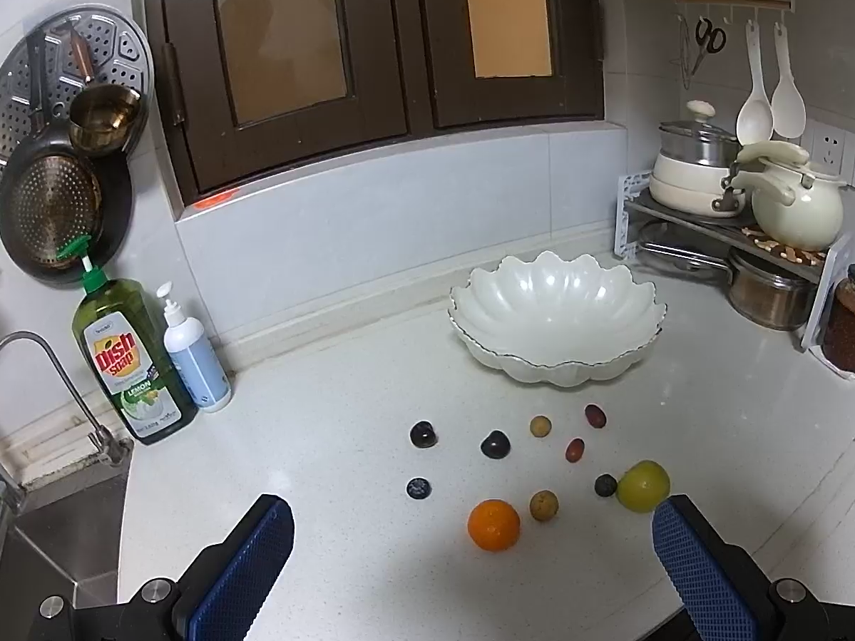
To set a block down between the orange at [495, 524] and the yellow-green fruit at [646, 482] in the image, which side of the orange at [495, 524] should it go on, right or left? Right
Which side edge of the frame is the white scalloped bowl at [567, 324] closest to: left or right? Right
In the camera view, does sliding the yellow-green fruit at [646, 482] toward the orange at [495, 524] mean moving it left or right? Left
